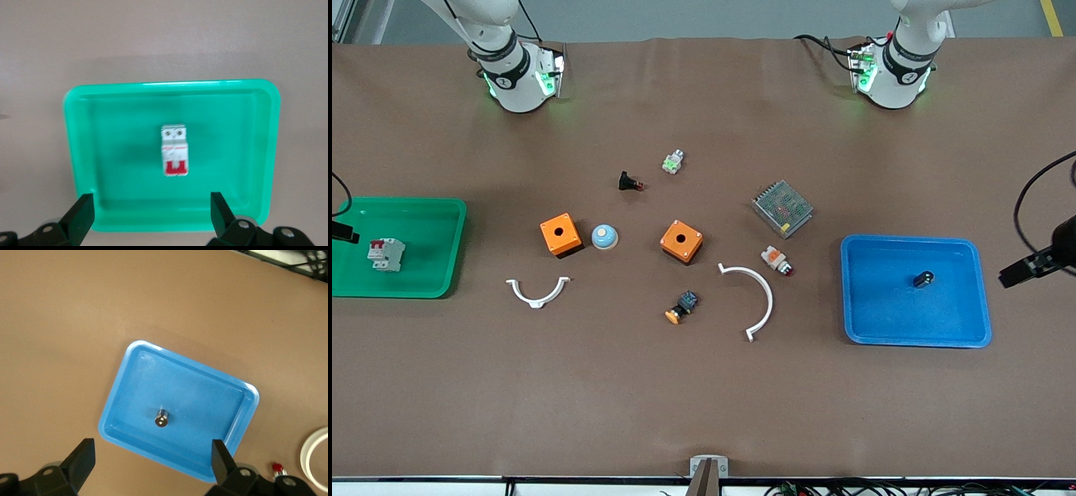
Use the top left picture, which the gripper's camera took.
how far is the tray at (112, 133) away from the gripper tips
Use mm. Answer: 200 mm.
